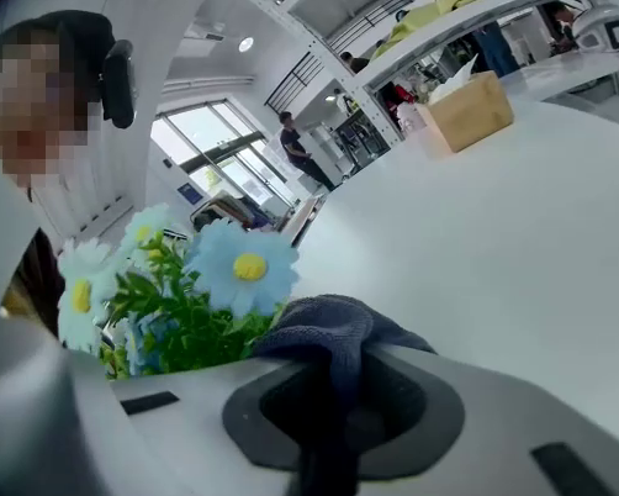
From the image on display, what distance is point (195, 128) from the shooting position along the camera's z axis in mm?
4056

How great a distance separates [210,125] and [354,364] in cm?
604.0

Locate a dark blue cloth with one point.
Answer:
[323,330]

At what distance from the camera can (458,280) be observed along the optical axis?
0.351 ft

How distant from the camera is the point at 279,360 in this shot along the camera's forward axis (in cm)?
7.7

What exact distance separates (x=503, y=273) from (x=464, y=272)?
0.096ft

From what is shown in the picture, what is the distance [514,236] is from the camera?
0.085 m

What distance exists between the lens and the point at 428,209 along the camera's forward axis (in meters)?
0.190

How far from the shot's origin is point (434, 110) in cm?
19.1

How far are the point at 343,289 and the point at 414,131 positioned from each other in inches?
32.32

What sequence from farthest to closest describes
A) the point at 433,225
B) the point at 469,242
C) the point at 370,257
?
the point at 370,257
the point at 433,225
the point at 469,242

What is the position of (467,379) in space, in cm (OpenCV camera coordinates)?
(5.4, 4.8, 4.2)

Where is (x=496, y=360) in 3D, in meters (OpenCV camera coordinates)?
(0.094, 0.060, 0.057)

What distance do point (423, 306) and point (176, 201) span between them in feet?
14.607

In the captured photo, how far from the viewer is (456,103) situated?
6.63 inches

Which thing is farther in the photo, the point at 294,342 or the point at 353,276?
the point at 353,276

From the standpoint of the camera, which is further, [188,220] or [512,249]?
[188,220]

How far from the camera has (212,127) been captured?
4367mm

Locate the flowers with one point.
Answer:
(237, 268)
